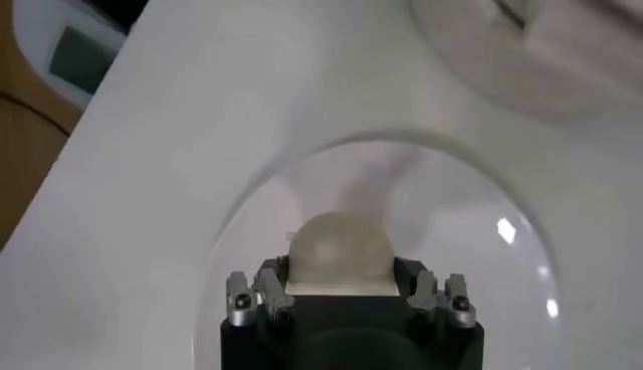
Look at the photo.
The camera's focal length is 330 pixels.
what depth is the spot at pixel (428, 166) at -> Approximately 30.0 cm
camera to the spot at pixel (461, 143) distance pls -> Approximately 31.7 cm
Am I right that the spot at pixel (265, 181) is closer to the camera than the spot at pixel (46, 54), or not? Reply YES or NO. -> YES
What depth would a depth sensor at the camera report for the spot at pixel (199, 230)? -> Approximately 29.5 cm
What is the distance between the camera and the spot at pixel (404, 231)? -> Approximately 30.4 cm
